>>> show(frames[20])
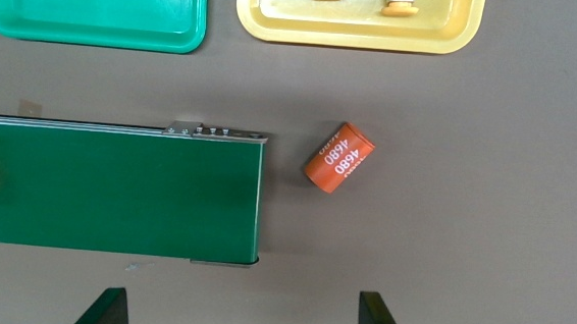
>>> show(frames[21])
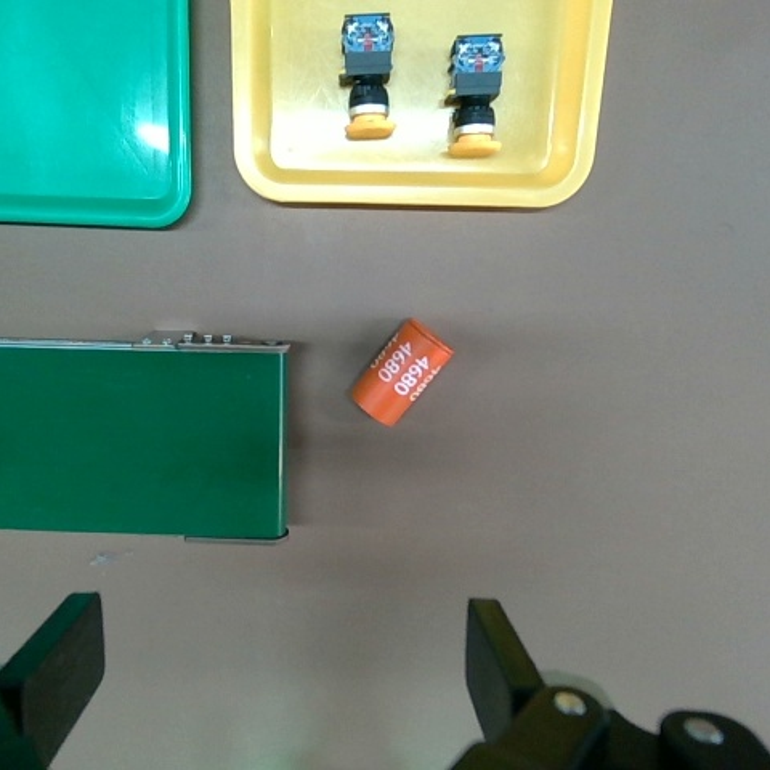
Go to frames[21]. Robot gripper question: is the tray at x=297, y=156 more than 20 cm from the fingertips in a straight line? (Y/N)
Y
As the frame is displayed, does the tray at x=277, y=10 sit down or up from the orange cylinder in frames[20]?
up
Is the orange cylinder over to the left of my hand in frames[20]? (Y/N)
N
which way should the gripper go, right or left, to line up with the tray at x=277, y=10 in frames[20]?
right
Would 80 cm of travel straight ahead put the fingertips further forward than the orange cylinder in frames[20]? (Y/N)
Y
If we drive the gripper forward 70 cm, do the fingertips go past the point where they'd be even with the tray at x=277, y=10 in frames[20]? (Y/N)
Y
